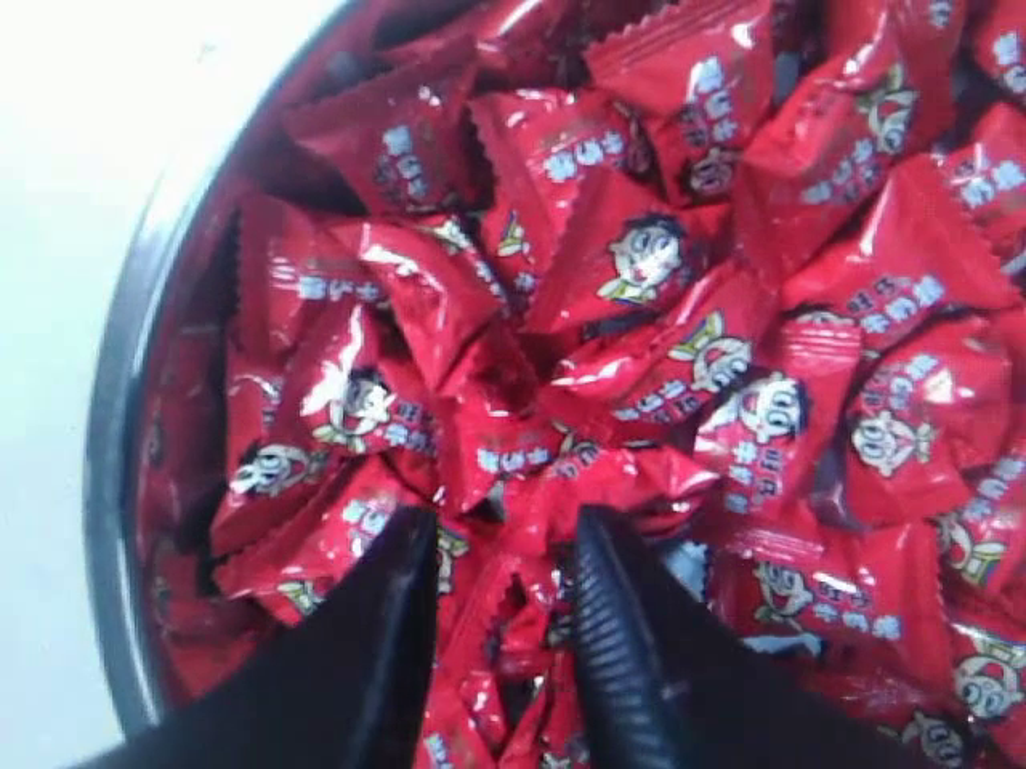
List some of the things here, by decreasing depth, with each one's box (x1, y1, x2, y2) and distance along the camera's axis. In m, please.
- red candy packet: [215, 457, 423, 625], 0.152 m
- red candy packet: [802, 670, 973, 767], 0.151 m
- red candy packet: [694, 320, 861, 521], 0.141 m
- red candy packet: [237, 194, 383, 359], 0.141 m
- red candy packet: [710, 522, 951, 692], 0.137 m
- red candy packet: [949, 602, 1026, 764], 0.137 m
- red candy packet: [539, 263, 776, 441], 0.136 m
- red candy packet: [938, 426, 1026, 598], 0.134 m
- red candy packet: [845, 317, 1012, 525], 0.134 m
- round metal bowl: [83, 0, 366, 735], 0.133 m
- red candy packet: [470, 88, 651, 274], 0.133 m
- red candy packet: [502, 433, 718, 553], 0.133 m
- red candy packet: [782, 157, 1020, 352], 0.131 m
- red candy packet: [285, 38, 478, 213], 0.131 m
- red candy packet: [524, 170, 728, 333], 0.131 m
- red candy packet: [939, 103, 1026, 274], 0.130 m
- red candy packet: [332, 221, 502, 389], 0.129 m
- red candy packet: [970, 0, 1026, 106], 0.128 m
- red candy packet: [587, 0, 773, 203], 0.126 m
- red candy packet: [733, 24, 923, 277], 0.124 m

